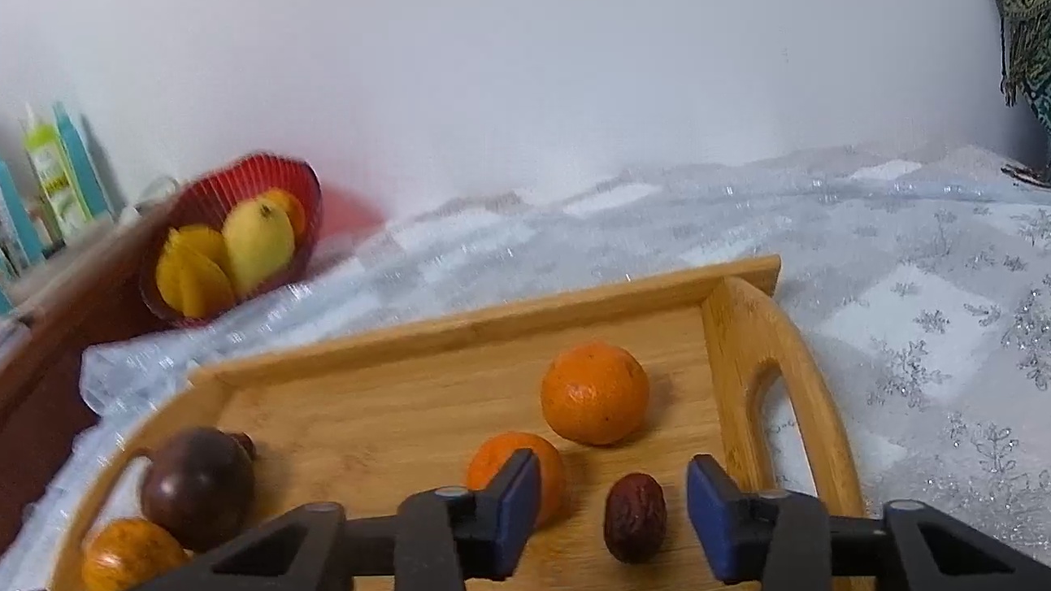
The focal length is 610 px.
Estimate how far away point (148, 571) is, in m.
0.172
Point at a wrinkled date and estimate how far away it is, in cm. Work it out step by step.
Location: (633, 505)
Opposite edges: (604, 518), (666, 518)
Size in pixels = 666 - 604 = 62 px
Real size ≈ 2.0 cm
Depth = focal length * real size / size in pixels = 610 * 2.0 / 62 = 19.7 cm
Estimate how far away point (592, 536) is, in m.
0.204
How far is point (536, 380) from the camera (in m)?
0.284
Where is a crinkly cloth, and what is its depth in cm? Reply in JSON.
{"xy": [1018, 373], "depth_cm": 22.7}
